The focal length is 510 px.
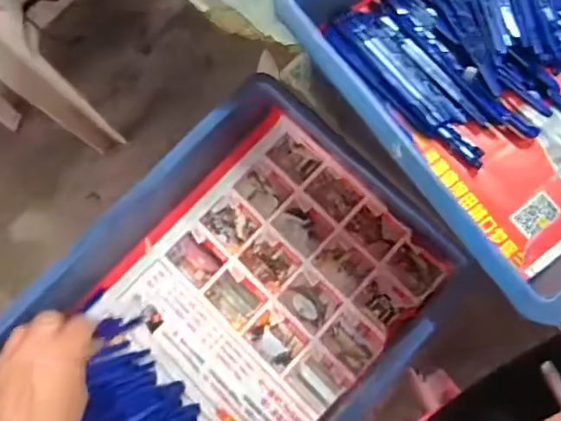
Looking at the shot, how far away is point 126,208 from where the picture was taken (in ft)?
1.745

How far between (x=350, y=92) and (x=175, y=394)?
1.199ft

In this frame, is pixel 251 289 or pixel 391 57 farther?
pixel 251 289

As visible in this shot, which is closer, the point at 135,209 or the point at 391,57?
the point at 391,57

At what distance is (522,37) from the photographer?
36.0cm

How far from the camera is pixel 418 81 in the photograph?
0.384m

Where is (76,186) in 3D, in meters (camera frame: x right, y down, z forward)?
(-0.404, -0.061, 1.172)

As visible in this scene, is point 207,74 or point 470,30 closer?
point 470,30

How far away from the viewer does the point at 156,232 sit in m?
0.589

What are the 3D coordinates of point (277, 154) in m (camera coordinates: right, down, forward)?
(0.000, -0.066, 0.587)

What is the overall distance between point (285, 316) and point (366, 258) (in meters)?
0.100

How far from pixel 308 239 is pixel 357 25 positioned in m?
0.242

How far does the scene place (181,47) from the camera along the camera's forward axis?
3.682 ft

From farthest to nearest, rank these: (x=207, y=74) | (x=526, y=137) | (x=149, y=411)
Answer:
(x=207, y=74) → (x=149, y=411) → (x=526, y=137)

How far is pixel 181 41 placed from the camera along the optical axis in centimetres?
111.7

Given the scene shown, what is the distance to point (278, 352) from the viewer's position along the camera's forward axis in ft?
1.813

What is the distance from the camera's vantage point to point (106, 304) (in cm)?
58.8

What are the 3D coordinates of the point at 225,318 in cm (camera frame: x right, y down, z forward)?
(-4.9, 10.5, 56.7)

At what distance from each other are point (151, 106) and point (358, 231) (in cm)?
76.0

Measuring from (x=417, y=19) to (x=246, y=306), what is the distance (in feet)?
1.098

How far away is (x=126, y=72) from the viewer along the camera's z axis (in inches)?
48.67

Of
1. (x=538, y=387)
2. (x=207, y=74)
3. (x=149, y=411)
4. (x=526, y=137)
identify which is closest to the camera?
(x=526, y=137)

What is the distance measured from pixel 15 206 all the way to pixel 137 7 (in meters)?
0.568
